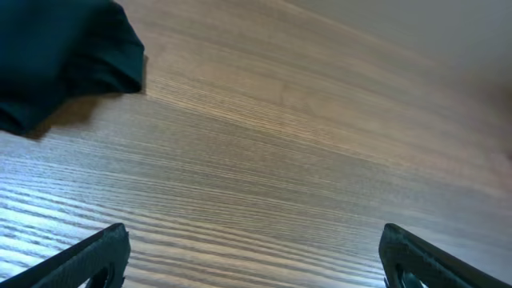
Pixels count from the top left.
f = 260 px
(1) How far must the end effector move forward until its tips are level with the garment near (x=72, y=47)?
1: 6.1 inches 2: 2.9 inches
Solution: 1
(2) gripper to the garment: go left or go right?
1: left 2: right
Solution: 1
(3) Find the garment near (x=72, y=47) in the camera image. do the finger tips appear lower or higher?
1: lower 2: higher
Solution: 1
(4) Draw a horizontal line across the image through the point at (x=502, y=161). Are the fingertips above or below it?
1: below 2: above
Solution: 1
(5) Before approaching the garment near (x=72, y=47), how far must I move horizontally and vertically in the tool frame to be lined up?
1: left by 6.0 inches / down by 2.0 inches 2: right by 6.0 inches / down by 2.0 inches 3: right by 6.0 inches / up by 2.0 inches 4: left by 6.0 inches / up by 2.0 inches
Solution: 4
